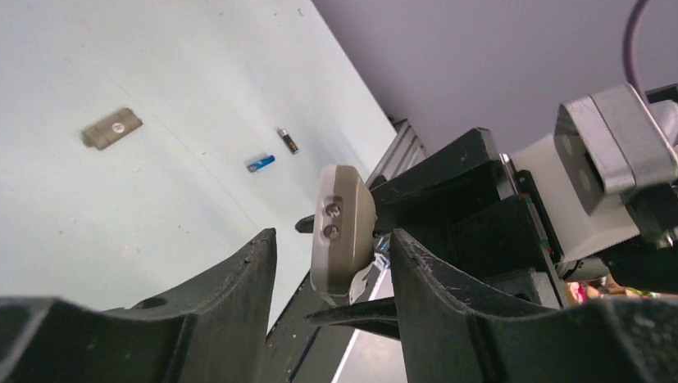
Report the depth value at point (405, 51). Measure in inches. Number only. 28.7
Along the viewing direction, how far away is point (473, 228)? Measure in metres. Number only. 0.191
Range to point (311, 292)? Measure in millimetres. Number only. 497
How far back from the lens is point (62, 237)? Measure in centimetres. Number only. 31.4
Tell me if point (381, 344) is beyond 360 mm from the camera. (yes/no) yes
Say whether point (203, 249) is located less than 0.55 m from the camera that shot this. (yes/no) yes
